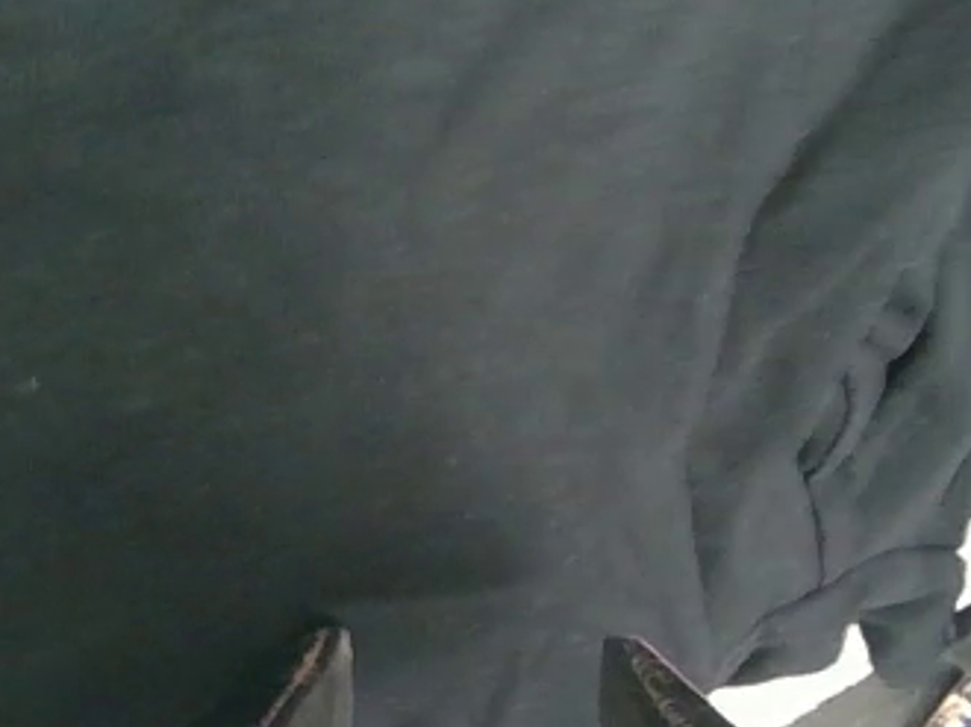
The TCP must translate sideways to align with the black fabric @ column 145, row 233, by 0.025 metres left.
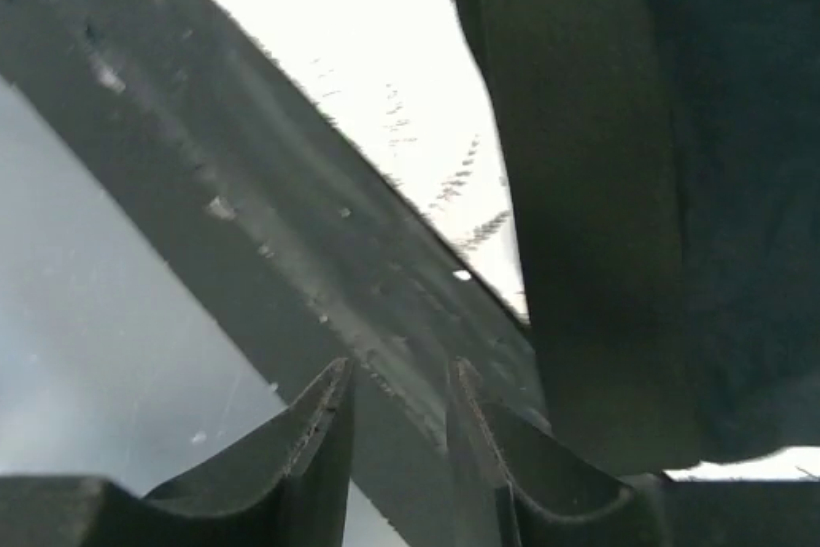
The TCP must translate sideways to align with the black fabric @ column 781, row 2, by 0.082 metres right.
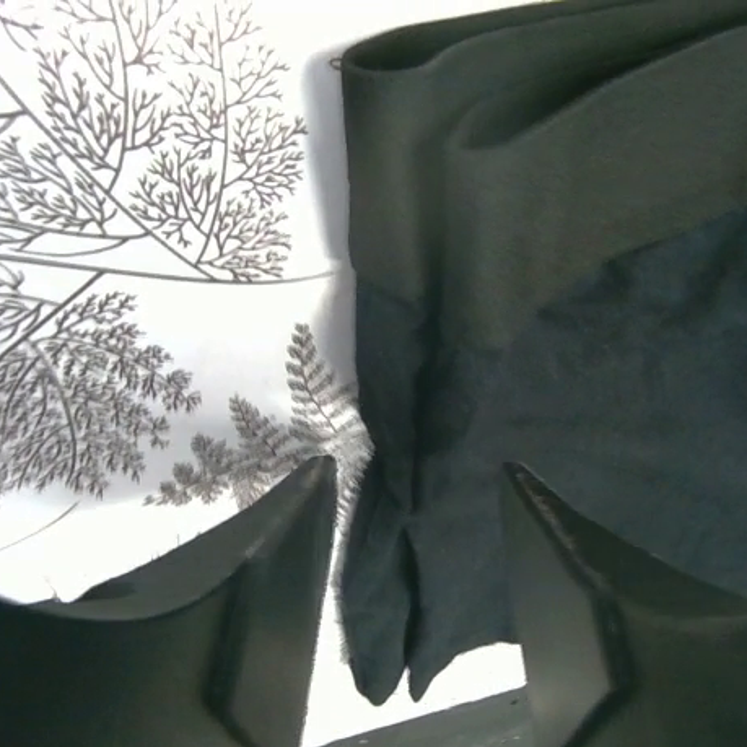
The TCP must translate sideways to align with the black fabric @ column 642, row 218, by 0.046 metres right.
